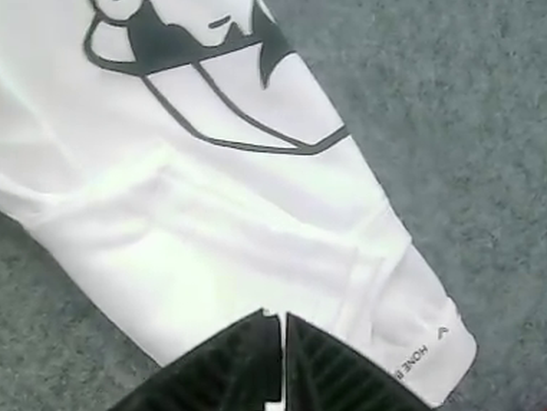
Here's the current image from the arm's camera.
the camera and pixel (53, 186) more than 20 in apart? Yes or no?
No
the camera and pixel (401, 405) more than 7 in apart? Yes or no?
No
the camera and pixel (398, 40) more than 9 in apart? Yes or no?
Yes
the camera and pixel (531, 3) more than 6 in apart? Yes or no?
Yes
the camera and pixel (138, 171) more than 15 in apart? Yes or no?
No
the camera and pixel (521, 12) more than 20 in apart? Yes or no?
No
